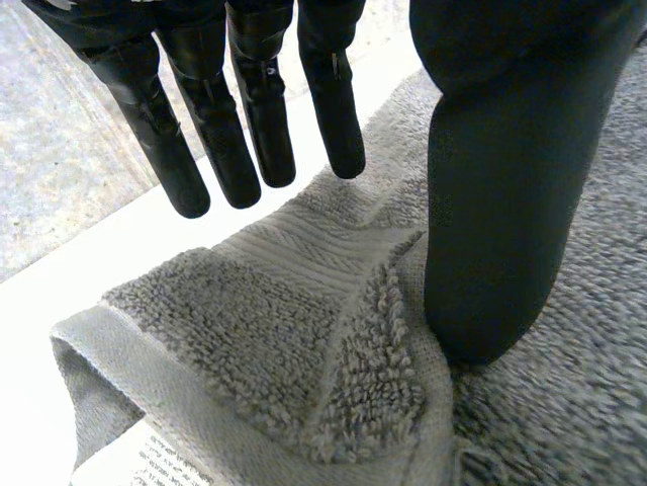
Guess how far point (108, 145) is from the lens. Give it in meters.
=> Approximately 0.52 meters.
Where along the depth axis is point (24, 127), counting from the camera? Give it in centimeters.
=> Approximately 47 centimeters.
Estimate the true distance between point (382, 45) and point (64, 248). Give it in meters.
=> Approximately 0.66 meters.
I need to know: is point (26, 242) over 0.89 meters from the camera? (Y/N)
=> N.
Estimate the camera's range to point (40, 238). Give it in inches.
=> Approximately 19 inches.
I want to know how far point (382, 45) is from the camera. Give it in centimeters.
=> Approximately 78 centimeters.
